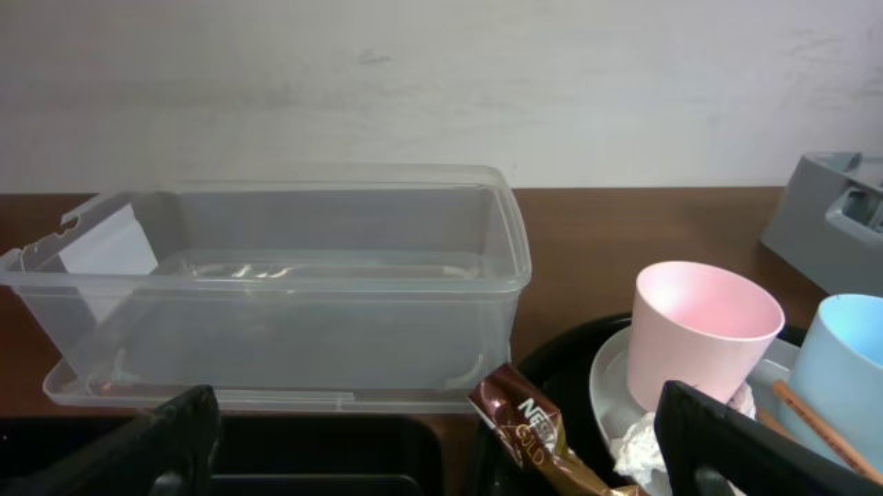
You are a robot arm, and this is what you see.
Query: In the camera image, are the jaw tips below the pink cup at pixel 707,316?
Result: yes
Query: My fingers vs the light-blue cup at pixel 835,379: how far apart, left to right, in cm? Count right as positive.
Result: 21.1
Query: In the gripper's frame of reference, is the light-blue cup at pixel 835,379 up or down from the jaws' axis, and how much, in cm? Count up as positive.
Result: -9.5
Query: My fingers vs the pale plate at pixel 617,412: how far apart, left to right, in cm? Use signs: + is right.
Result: 11.6
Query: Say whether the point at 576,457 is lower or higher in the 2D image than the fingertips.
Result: lower
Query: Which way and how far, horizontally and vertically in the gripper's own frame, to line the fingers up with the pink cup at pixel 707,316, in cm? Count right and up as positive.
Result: [17.4, -9.6]
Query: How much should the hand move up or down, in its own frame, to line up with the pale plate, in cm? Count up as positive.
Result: -15.4
